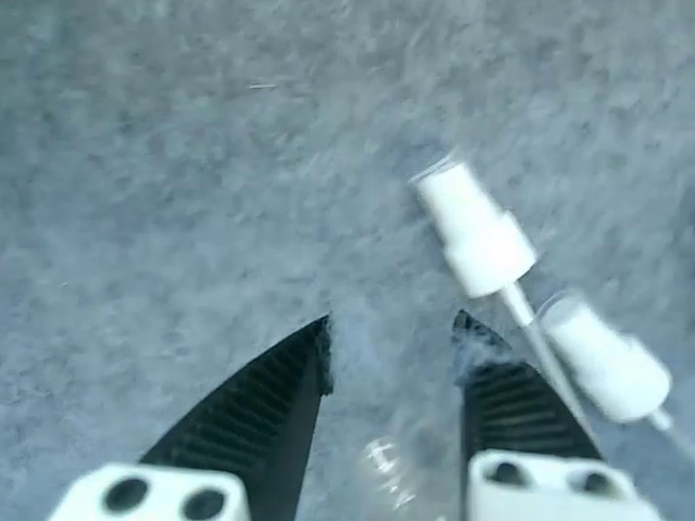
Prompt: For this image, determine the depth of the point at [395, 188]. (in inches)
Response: 6.2

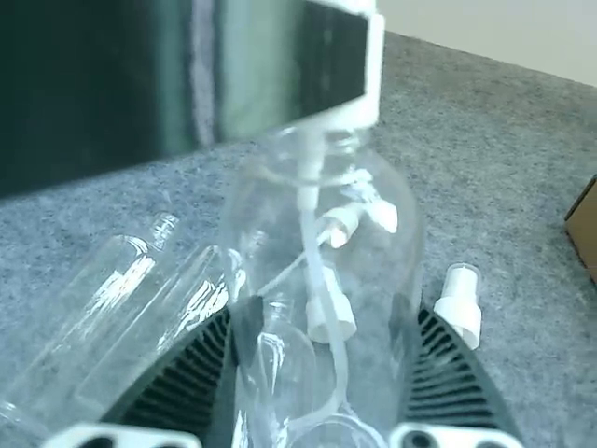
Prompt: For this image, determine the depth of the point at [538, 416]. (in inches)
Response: 7.2

